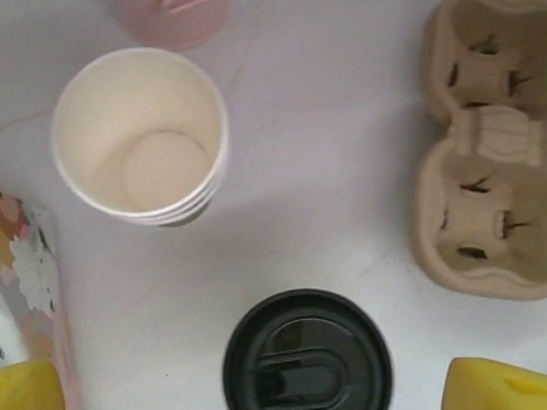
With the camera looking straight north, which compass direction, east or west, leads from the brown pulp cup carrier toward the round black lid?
west
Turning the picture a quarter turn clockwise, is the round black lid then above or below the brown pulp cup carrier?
above
